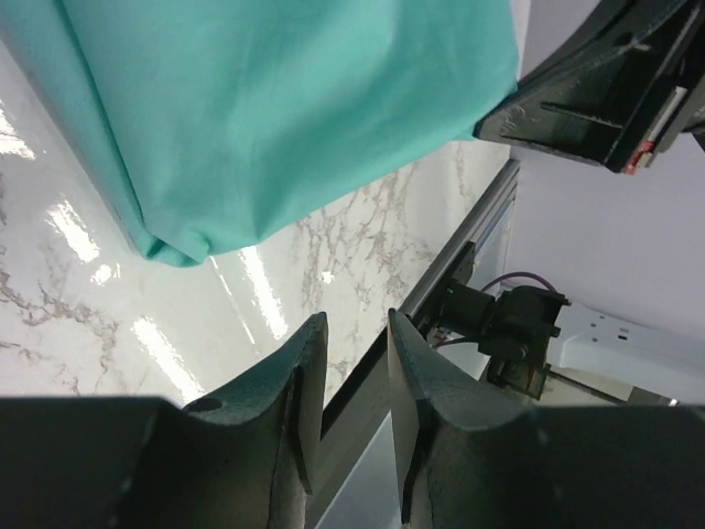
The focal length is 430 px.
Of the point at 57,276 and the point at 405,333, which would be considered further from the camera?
the point at 57,276

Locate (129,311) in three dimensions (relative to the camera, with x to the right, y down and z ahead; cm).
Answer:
(-10.3, 2.0, 19.3)

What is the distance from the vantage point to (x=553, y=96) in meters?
0.230

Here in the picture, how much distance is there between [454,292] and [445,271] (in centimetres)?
2.9

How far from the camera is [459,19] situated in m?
0.211

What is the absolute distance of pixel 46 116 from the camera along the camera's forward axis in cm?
14.3

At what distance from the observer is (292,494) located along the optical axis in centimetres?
7.6

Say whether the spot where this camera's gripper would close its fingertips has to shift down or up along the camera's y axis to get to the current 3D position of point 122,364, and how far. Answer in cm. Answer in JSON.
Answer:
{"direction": "down", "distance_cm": 2.7}

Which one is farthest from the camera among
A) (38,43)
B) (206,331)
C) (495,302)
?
(495,302)

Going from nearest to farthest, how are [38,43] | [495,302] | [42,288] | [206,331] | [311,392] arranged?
[311,392], [38,43], [42,288], [206,331], [495,302]

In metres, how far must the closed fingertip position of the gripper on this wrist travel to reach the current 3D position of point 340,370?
0.263

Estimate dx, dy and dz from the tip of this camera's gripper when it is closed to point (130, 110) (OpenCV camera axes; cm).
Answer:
(-8.0, -7.4, 0.5)

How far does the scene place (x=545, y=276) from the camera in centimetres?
84.0

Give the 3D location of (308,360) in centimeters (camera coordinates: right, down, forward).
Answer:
(-1.1, 2.1, 9.8)

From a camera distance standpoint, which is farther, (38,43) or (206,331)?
(206,331)

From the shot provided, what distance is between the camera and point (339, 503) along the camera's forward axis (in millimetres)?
502

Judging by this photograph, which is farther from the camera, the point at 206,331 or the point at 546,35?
the point at 546,35

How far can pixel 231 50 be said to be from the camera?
0.584ft

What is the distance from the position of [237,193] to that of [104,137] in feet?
0.189

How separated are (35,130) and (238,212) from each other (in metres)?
0.079

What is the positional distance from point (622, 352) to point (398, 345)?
16.75 inches

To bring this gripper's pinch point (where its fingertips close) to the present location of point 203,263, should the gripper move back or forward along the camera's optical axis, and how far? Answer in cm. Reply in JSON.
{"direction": "forward", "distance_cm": 7.1}

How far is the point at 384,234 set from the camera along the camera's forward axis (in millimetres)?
386

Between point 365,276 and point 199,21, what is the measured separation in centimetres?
24.8

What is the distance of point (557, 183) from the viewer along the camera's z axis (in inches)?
28.08

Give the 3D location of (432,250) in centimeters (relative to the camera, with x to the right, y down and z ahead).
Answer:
(8.6, -1.8, 50.2)

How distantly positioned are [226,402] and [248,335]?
0.203 metres
